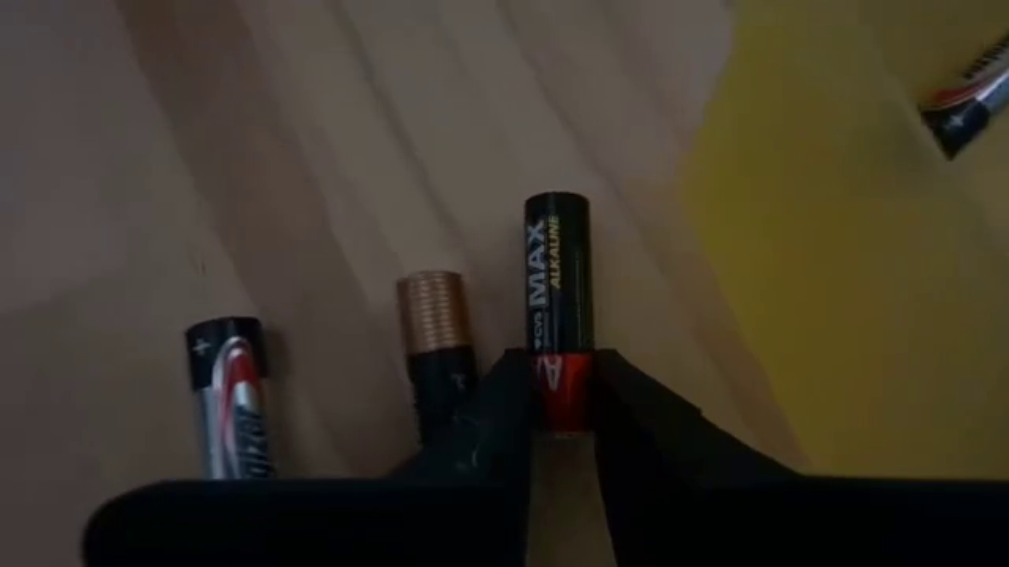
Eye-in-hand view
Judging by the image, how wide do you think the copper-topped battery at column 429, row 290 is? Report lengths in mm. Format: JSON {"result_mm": 13}
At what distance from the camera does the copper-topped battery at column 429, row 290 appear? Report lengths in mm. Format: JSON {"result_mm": 107}
